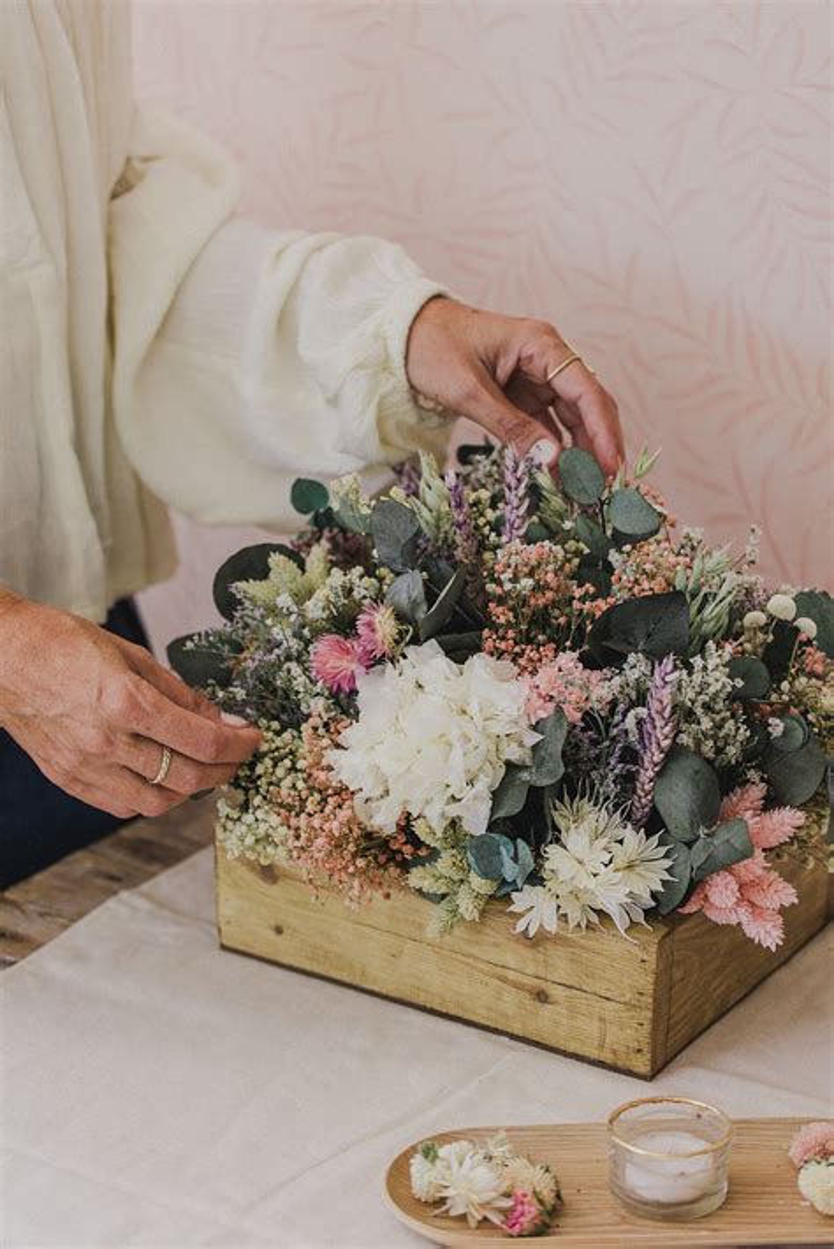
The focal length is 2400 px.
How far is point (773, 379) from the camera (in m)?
1.55
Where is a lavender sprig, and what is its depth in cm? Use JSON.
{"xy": [655, 737], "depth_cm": 117.4}
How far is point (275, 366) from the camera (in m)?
1.52
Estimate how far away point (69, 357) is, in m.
1.52
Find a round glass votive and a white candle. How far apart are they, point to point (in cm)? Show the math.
Round glass votive: pixel (669, 1156), depth ≈ 108.7 cm
White candle: pixel (669, 1168), depth ≈ 110.0 cm
Offset across the image ≈ 0.9 cm
Depth offset = 110.0 - 108.7 = 1.3 cm
Total distance = √(offset across the image² + depth offset²) = √(0.9² + 1.3²) = 1.6 cm
